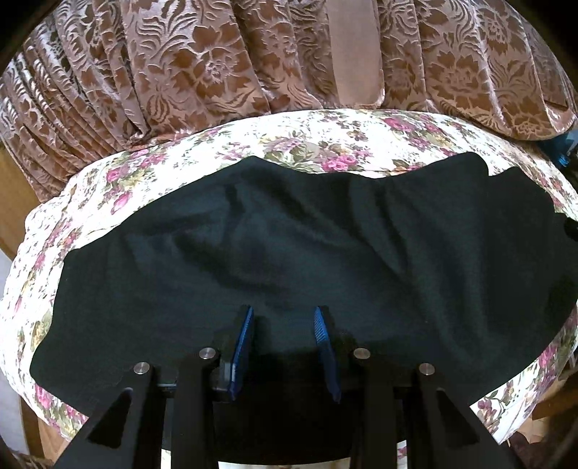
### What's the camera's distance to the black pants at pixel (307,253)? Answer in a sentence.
The depth of the black pants at pixel (307,253) is 15.5 cm.

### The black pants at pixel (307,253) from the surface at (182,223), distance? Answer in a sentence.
Going straight from the black pants at pixel (307,253) to the surface at (182,223) covers 11.8 cm.

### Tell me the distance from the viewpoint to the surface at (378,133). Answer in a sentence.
The surface at (378,133) lies at roughly 32.2 cm from the camera.

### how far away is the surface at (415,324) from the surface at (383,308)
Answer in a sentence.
The vector from the surface at (383,308) to the surface at (415,324) has a length of 2.5 cm.

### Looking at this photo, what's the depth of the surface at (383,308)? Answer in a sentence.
From where the picture was taken, the surface at (383,308) is about 12.9 cm away.

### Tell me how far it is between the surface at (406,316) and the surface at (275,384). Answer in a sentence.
The surface at (406,316) and the surface at (275,384) are 9.1 cm apart.

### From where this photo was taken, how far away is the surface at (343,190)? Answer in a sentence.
Along the camera's viewing axis, the surface at (343,190) is 17.5 cm out.

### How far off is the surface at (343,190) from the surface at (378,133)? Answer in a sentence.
In the real scene, the surface at (378,133) and the surface at (343,190) are separated by 24.3 cm, point to point.

